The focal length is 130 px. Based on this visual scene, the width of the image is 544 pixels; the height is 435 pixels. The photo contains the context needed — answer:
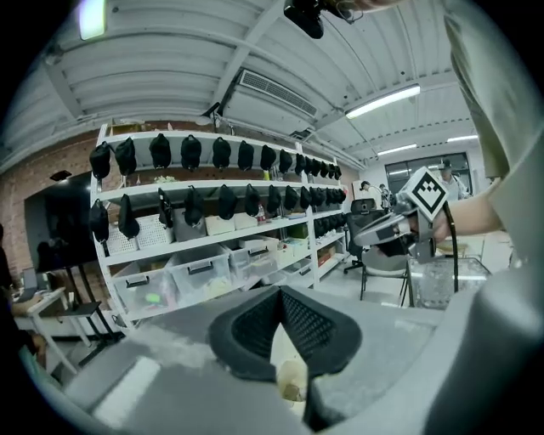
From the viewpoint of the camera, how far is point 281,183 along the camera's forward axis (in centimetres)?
127.0

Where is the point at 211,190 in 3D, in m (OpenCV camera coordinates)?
(-0.542, -0.256, 1.022)

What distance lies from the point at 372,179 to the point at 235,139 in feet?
17.07

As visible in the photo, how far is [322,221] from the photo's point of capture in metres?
1.65

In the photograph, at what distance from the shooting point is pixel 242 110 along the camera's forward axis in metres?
1.35

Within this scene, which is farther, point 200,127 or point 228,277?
point 200,127

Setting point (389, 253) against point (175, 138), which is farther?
point (175, 138)

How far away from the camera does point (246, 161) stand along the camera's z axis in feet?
3.37

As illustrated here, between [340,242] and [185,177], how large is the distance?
2.59 metres

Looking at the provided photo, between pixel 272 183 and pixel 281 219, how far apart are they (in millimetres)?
389

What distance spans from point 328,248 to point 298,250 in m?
1.00

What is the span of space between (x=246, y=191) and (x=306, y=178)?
866 mm

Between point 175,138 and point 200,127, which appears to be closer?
point 175,138

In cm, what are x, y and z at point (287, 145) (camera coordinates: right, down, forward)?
(24.9, -140.0, 219.0)

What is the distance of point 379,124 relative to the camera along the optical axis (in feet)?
6.35

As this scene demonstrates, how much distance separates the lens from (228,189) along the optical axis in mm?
921

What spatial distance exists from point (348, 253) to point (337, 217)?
2.839ft

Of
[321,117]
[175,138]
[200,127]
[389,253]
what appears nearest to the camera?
[389,253]

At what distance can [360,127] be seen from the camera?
2134 millimetres

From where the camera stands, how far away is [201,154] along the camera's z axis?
1.09 meters

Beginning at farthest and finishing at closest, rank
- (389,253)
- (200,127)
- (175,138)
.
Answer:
(200,127)
(175,138)
(389,253)

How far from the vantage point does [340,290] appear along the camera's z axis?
145.2 cm

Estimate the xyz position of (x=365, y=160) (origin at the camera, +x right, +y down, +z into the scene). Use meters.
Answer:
(3.411, -2.277, 3.982)
